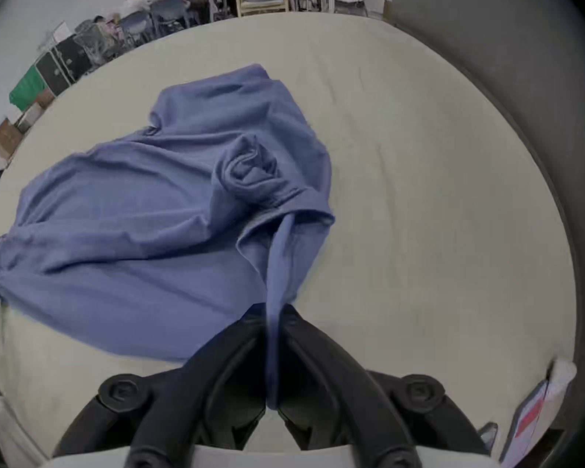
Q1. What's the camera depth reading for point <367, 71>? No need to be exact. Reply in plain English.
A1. Close to 28 centimetres.

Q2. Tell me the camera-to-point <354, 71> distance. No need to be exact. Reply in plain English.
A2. Maybe 28 centimetres.

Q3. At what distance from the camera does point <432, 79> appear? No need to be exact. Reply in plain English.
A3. Looks like 30 centimetres.

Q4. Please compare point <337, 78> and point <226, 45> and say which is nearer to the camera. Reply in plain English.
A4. Point <337, 78>, by the look of it.

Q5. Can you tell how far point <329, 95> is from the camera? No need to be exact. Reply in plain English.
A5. It's roughly 26 centimetres from the lens.

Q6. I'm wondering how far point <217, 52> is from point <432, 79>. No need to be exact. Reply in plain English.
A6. That's roughly 49 centimetres.

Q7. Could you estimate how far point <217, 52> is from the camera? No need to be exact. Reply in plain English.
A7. I'd say 34 centimetres.

